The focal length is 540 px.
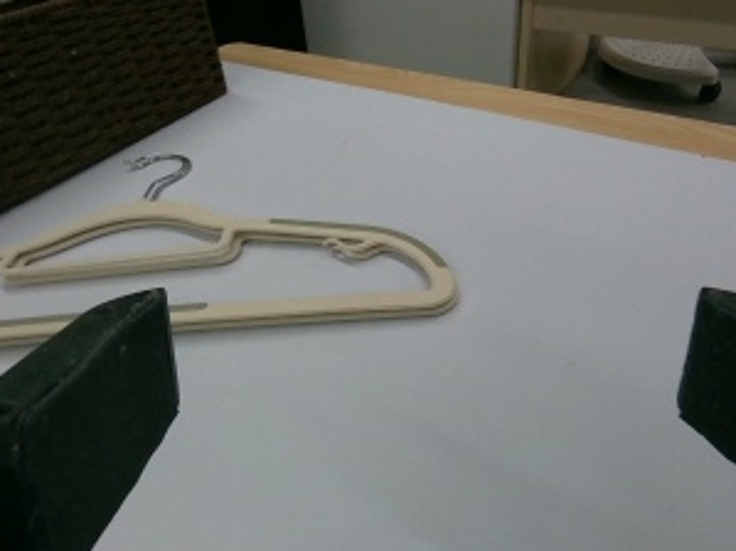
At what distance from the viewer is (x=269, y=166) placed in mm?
424

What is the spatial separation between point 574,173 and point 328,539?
0.288 meters

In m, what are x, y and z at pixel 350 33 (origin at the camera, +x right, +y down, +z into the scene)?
(-0.051, -0.739, 1.621)

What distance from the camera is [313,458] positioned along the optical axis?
0.231 meters

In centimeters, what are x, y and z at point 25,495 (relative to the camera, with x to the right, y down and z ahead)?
(-3.7, 2.4, 5.9)

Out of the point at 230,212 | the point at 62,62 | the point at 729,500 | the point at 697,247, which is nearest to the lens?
the point at 729,500

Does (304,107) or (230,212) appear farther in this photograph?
(304,107)

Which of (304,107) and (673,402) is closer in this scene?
(673,402)

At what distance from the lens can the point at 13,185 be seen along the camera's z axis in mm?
410

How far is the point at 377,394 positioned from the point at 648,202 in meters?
0.219

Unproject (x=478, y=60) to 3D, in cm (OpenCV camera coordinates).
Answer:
(31.6, -61.4, 151.0)

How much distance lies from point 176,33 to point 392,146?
0.226 meters

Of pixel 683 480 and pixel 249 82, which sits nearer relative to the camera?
pixel 683 480

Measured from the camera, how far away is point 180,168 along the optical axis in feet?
1.431

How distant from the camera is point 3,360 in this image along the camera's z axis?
0.972ft

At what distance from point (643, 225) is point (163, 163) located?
0.366m

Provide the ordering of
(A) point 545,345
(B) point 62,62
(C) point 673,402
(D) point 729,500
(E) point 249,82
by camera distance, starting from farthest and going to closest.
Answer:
(E) point 249,82 → (B) point 62,62 → (A) point 545,345 → (C) point 673,402 → (D) point 729,500

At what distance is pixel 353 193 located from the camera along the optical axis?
383mm

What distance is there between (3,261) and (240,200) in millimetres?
159

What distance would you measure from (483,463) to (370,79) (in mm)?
461

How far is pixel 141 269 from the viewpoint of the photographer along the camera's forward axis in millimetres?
345

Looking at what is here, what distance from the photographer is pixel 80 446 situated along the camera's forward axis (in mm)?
67

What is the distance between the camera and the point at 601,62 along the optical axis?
6.236 feet
